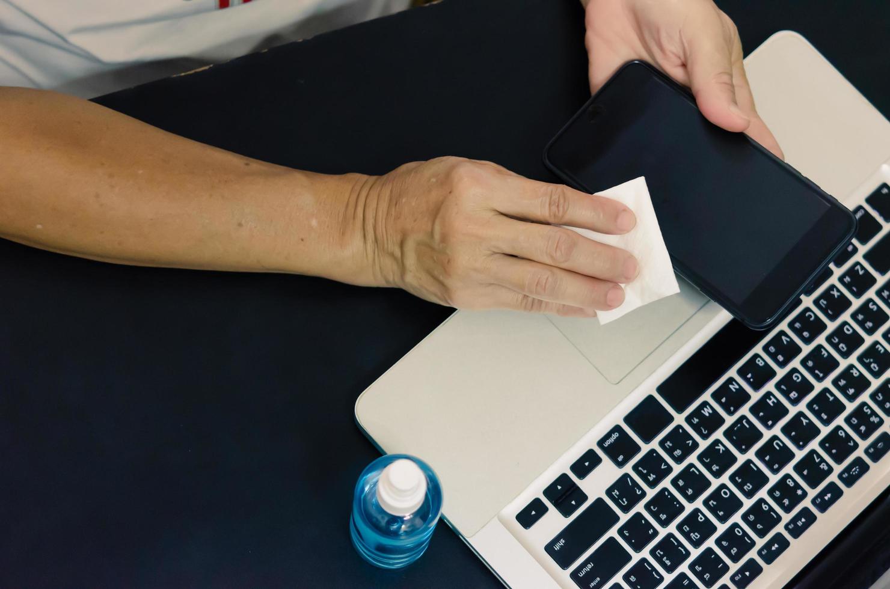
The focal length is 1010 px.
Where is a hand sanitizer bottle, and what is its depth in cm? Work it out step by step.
Location: (395, 511)
Opposite edges: (381, 567), (409, 455)
Span in the image = sqrt((409 - 381)^2 + (567 - 455)^2) = 115 px
True span ≈ 5.6 cm
Distance = focal length * true span / span in the image = 1010 * 5.6 / 115 = 49.2 cm
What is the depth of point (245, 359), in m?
0.542
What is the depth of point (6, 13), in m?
0.540
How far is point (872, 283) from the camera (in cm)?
55.8
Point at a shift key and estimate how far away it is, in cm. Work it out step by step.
Location: (581, 533)
Opposite edges: (552, 559), (611, 507)
Span in the image = sqrt((611 - 552)^2 + (559 - 507)^2) = 79 px
True span ≈ 4.0 cm
Distance = focal length * true span / span in the image = 1010 * 4.0 / 79 = 51.1 cm
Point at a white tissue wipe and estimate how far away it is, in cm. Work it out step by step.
Location: (640, 247)
Opposite edges: (631, 180), (643, 305)
Span in the image = sqrt((643 - 631)^2 + (305 - 180)^2) = 126 px
True span ≈ 6.5 cm
Distance = focal length * true span / span in the image = 1010 * 6.5 / 126 = 52.1 cm
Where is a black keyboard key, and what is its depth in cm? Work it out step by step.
Location: (708, 365)
Opposite edges: (665, 400), (753, 329)
Span in the image = sqrt((753 - 665)^2 + (400 - 329)^2) = 113 px
True span ≈ 6.1 cm
Distance = focal length * true span / span in the image = 1010 * 6.1 / 113 = 54.5 cm
